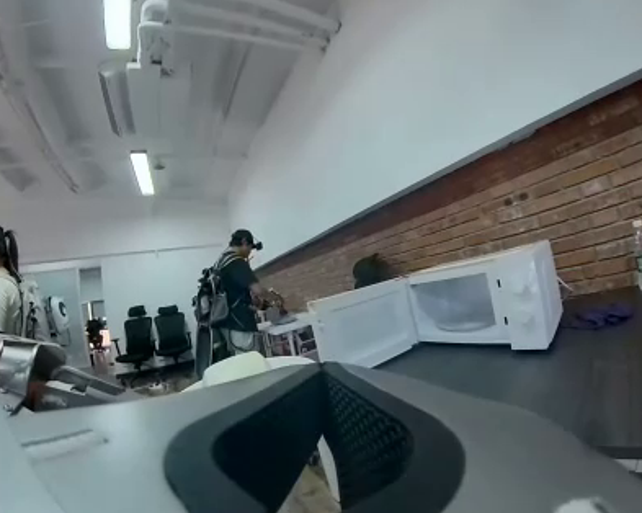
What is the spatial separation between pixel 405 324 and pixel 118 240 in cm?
521.2

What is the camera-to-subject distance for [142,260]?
162.16 inches

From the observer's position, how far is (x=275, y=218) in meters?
2.81

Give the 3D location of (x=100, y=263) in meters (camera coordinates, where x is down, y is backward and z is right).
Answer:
(0.181, -3.752, -4.110)

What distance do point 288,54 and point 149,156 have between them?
2.42 meters

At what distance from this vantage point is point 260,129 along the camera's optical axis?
2.96 metres

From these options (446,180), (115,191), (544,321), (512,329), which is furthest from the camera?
(115,191)

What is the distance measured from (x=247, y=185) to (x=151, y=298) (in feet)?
9.18

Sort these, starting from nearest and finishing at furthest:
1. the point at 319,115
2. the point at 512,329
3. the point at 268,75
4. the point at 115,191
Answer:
the point at 512,329
the point at 319,115
the point at 268,75
the point at 115,191

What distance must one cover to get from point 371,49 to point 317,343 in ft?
5.41

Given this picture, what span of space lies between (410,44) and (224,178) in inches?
154.61

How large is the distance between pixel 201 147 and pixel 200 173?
0.78 metres

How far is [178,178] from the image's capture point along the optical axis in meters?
3.91

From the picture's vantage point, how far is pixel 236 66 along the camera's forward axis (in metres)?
1.98

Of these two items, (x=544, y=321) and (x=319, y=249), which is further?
(x=319, y=249)

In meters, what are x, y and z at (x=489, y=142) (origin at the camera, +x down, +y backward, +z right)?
(-0.451, -0.812, 0.674)

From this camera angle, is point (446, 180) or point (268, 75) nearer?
point (446, 180)

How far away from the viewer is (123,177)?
355.8 centimetres

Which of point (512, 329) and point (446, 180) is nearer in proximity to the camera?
point (512, 329)

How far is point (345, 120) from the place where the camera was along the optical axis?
1542 millimetres

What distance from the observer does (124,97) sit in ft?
5.29

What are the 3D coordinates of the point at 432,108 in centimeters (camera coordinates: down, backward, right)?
(-70.1, -99.6, 52.6)

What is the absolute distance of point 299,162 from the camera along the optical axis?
7.100 feet
